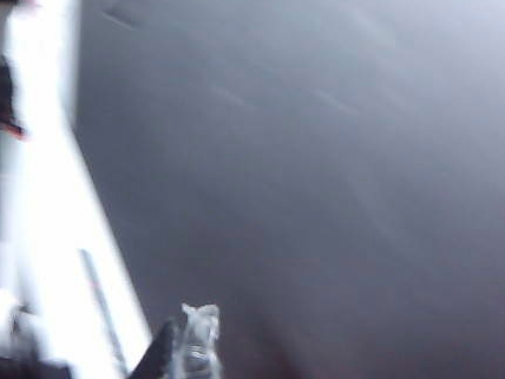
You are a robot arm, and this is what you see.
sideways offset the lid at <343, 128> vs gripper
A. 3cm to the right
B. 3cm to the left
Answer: A.
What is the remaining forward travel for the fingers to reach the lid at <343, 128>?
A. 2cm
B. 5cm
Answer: B.
